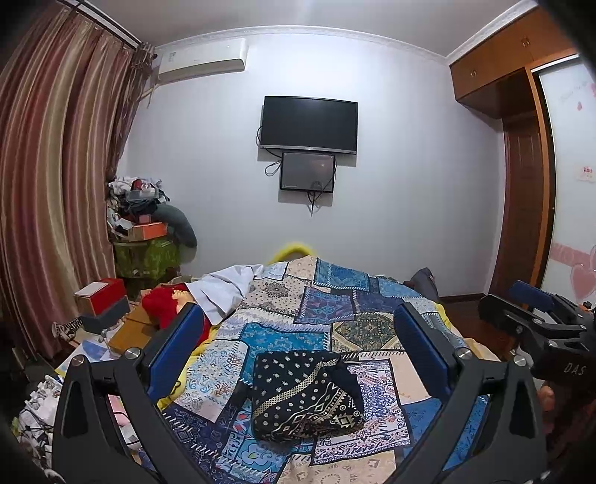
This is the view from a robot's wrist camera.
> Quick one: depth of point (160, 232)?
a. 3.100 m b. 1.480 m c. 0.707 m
b
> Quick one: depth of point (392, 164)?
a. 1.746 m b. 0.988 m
a
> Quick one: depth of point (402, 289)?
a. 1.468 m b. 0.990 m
b
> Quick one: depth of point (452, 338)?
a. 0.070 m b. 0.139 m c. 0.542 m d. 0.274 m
c
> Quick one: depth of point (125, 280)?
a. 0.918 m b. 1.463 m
b
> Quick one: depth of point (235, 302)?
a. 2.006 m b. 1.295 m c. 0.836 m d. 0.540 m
c
